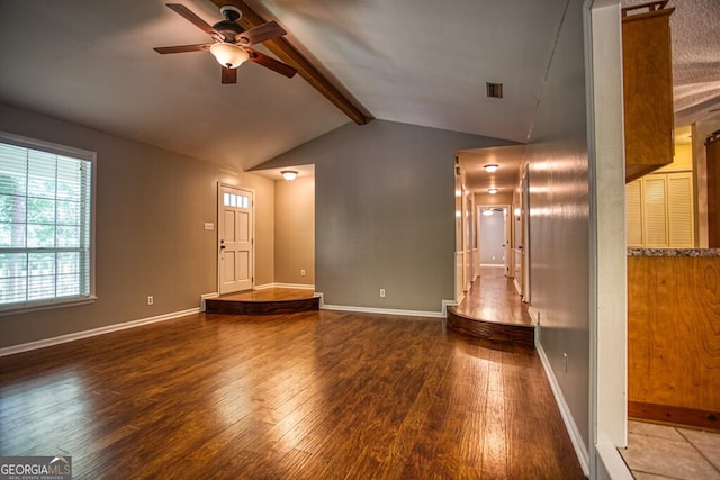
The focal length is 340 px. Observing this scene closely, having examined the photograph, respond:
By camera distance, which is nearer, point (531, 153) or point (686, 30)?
point (686, 30)

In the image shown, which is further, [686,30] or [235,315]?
[235,315]

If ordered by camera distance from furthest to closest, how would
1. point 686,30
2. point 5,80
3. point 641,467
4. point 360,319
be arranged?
point 360,319
point 5,80
point 686,30
point 641,467

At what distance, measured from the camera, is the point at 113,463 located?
1.71 meters

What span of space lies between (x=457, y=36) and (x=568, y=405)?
8.90 ft

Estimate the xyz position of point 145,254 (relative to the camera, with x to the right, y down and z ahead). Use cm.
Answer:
(-302, 21, 474)

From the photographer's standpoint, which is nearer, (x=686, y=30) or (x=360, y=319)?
(x=686, y=30)

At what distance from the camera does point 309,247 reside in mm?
7316

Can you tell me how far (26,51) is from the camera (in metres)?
2.88

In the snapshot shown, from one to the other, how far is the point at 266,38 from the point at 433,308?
4063mm

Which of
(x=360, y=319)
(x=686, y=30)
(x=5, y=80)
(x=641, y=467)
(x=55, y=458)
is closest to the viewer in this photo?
(x=641, y=467)

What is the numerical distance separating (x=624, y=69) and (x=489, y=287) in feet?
19.2

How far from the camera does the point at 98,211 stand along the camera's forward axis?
13.7ft

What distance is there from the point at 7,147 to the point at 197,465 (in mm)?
3932

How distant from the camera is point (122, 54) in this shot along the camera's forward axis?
316 centimetres

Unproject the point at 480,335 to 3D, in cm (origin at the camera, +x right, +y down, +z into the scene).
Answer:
(145, 115, 403)

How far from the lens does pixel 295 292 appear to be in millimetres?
6496

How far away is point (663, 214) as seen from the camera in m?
5.30

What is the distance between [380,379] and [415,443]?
918 mm

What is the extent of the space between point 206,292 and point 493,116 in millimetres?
5149

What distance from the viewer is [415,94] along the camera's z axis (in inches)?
159

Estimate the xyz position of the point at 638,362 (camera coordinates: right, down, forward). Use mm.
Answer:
(1412, 622, 1704)

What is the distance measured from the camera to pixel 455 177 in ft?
16.6
